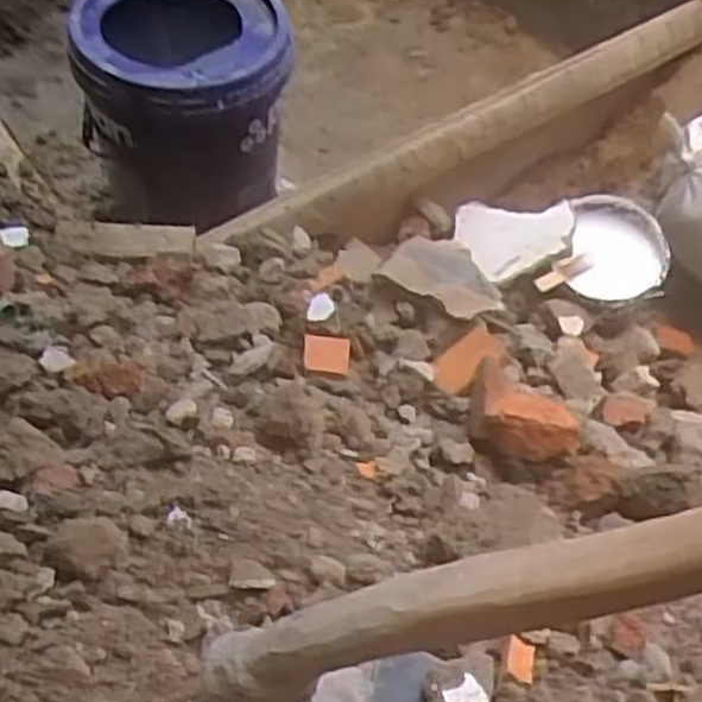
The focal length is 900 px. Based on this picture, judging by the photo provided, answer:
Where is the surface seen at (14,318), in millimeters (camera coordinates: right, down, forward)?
(-329, -31, 887)

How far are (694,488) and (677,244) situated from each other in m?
0.55

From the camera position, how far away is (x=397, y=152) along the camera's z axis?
120.6 centimetres

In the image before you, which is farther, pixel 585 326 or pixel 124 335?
pixel 585 326

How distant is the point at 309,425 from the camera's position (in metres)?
0.83

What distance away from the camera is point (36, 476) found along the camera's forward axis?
0.72m

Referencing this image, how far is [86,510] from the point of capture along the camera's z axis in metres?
0.72

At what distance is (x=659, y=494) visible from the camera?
82.2cm

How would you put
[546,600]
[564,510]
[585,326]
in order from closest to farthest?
[546,600] < [564,510] < [585,326]

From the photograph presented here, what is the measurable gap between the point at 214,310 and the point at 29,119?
2.729 ft

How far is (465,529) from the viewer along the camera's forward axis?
739 millimetres

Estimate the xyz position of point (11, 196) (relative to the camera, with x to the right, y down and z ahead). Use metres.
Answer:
(-0.398, -0.181, 1.068)

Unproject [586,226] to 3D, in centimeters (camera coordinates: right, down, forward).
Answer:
(32.8, -17.4, 125.8)

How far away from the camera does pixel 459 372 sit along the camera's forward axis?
3.144ft

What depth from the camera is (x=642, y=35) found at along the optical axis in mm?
1345

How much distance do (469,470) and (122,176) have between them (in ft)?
2.31

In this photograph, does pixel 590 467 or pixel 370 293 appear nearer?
pixel 590 467

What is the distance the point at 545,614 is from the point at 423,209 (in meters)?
0.95

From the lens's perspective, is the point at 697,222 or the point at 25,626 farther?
the point at 697,222

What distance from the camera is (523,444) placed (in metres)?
0.89

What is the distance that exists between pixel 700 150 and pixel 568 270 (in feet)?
0.95

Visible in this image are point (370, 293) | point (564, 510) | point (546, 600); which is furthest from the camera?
point (370, 293)

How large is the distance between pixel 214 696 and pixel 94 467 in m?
0.26
